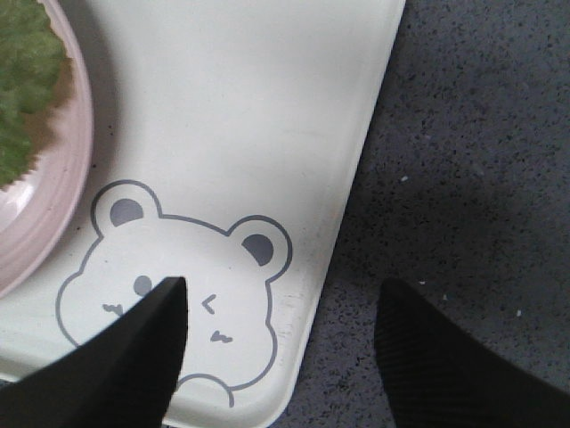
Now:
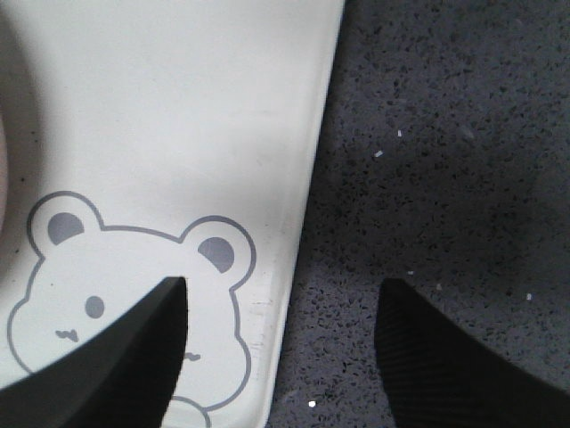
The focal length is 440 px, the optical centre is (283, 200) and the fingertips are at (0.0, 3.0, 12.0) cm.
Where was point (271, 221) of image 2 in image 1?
[308, 225]
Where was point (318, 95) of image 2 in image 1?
[361, 124]
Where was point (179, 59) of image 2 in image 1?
[246, 80]
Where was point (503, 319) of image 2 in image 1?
[496, 331]
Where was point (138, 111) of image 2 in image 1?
[205, 118]
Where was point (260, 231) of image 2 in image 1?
[298, 233]
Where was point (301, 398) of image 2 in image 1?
[317, 386]
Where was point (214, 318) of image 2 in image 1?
[248, 306]
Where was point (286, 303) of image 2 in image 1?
[317, 298]
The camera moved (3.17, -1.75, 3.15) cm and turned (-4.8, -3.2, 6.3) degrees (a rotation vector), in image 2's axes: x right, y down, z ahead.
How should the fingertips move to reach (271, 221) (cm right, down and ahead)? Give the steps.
In image 1: (308, 225)
Lens distortion: small
With the camera's turn undone = (308, 225) rotated by (4.8, 3.2, -6.3) degrees = (333, 184)
Shift in x = 333 - 271 = 62 px
Pixels from centre = 333 - 283 = 50 px
Depth = (focal length * move right - pixels from centre * move ahead) / shift = (440 * 3.17 - 50 * 3.15) / 62 = (1394.8 - 157.5) / 62 = 1237.3 / 62 = 20.0 cm
Right of the camera = (x - centre x) * depth / focal length = (271 - 283) * 20.0 / 440 = -0.5 cm
Down from the camera = (y - centre y) * depth / focal length = (221 - 200) * 20.0 / 440 = 1.0 cm
Offset = (right, down, depth) - fingertips = (-0.5, 1.0, 20.0) - (0.0, 3.0, 12.0) = (-0.5, -2.0, 8.0) cm
Is that point where the fingertips would close? no
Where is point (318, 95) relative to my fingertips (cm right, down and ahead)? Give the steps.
In image 1: (361, 124)
Lens distortion: small
With the camera's turn undone = (361, 124) rotated by (4.8, 3.2, -6.3) degrees = (377, 75)
Shift in x = 377 - 318 = 59 px
Pixels from centre = 377 - 283 = 94 px
Depth = (focal length * move right - pixels from centre * move ahead) / shift = (440 * 3.17 - 94 * 3.15) / 59 = (1394.8 - 296.1) / 59 = 1098.7 / 59 = 18.6 cm
Right of the camera = (x - centre x) * depth / focal length = (318 - 283) * 18.6 / 440 = 1.5 cm
Down from the camera = (y - centre y) * depth / focal length = (95 - 200) * 18.6 / 440 = -4.4 cm
Offset = (right, down, depth) - fingertips = (1.5, -4.4, 18.6) - (0.0, 3.0, 12.0) = (1.5, -7.4, 6.6) cm
Is that point where the fingertips would close? no
